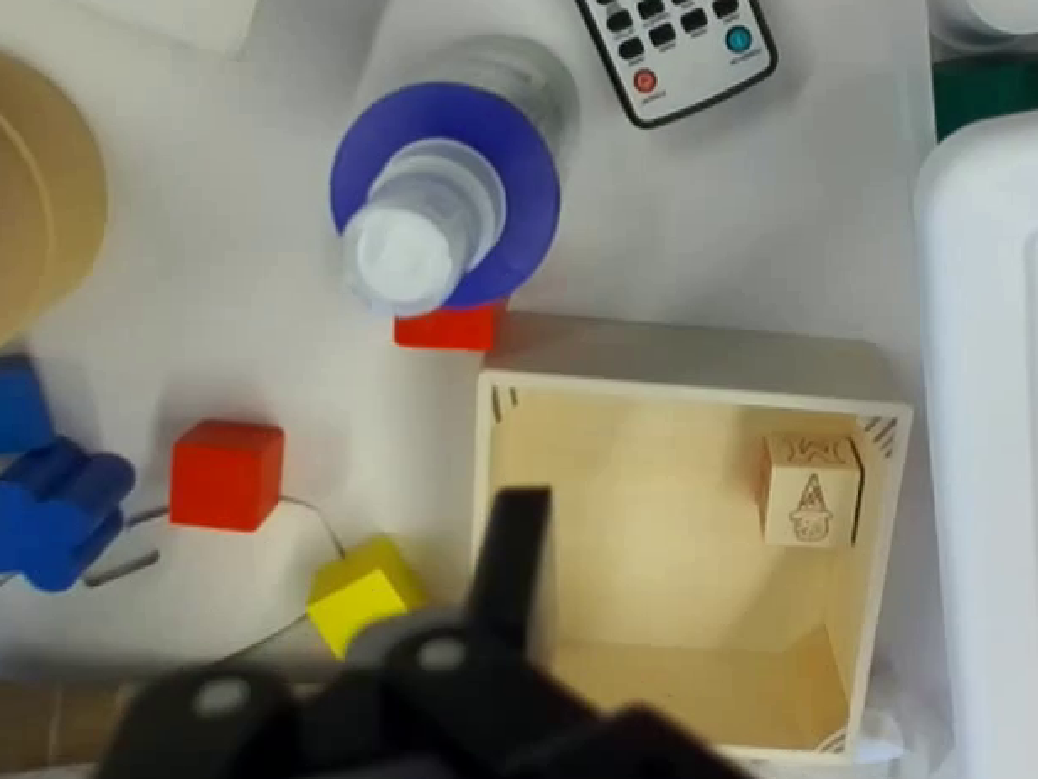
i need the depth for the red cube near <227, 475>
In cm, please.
40.5 cm
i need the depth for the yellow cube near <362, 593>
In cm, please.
42.4 cm
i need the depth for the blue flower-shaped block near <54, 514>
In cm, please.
39.6 cm
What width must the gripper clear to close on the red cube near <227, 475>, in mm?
36 mm
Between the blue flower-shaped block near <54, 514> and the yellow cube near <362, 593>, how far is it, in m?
0.101 m
